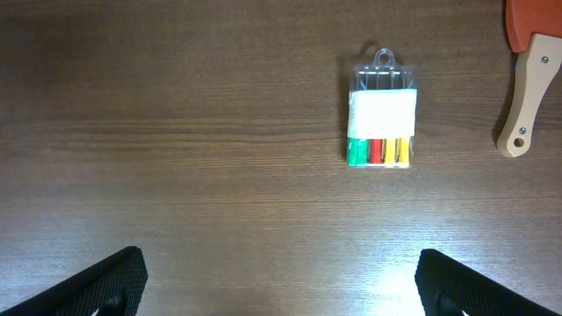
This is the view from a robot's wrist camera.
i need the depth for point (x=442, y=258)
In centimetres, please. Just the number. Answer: 8.2
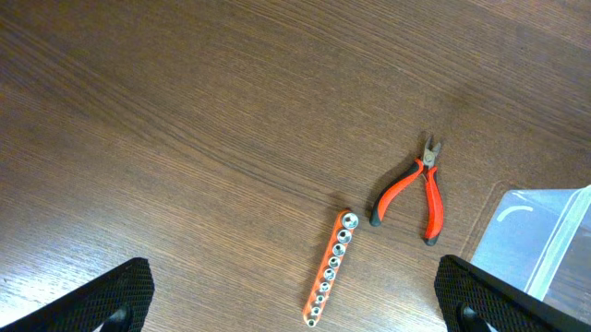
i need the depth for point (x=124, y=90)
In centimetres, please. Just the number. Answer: 31.3
